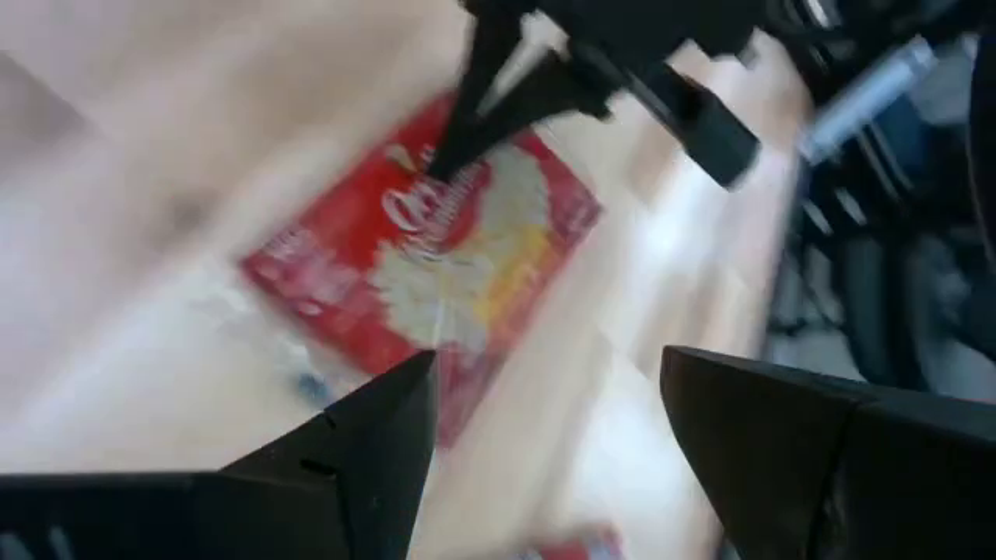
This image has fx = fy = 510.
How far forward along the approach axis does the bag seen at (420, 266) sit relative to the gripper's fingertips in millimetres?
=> 114
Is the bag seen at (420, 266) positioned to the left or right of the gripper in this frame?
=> left
